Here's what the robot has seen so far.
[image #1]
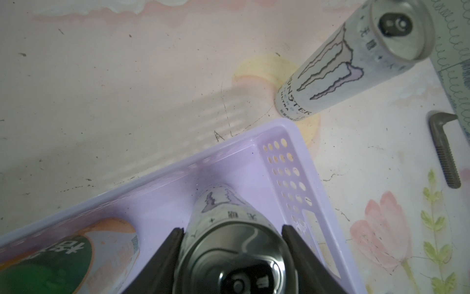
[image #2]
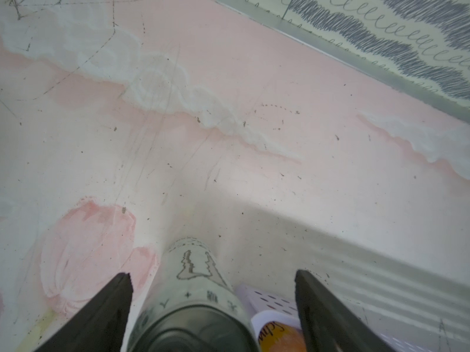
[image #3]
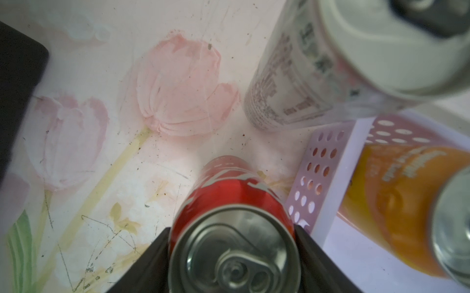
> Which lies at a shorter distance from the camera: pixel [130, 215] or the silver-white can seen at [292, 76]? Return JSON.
{"value": "silver-white can seen at [292, 76]"}
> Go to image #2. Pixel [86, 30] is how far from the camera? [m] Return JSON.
{"value_m": 0.215}
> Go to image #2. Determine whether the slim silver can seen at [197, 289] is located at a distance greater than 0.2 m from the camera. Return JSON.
{"value": false}
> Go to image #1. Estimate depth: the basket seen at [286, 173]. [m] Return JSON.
{"value_m": 0.185}
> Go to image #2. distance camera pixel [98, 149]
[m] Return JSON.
{"value_m": 0.203}
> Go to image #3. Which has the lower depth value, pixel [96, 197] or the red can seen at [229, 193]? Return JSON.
{"value": "red can seen at [229, 193]"}
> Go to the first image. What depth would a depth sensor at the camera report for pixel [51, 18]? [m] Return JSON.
{"value_m": 0.210}
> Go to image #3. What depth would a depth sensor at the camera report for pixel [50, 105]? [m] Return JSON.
{"value_m": 0.178}
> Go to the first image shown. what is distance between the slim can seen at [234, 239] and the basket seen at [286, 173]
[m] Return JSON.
{"value_m": 0.130}
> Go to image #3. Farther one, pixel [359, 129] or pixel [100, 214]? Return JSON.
{"value": "pixel [100, 214]"}
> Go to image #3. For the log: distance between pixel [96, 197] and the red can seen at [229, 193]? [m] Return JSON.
{"value_m": 0.185}
